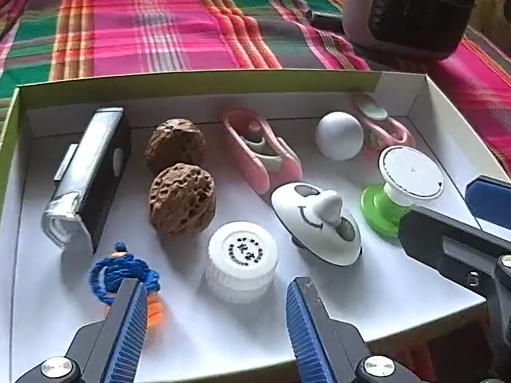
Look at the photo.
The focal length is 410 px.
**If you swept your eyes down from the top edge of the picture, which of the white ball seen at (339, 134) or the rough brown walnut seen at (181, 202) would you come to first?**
the white ball

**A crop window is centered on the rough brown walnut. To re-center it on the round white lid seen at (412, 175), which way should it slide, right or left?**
right

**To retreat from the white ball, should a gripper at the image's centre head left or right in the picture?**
left

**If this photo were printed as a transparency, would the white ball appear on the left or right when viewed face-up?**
right

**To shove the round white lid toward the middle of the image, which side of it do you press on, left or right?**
right

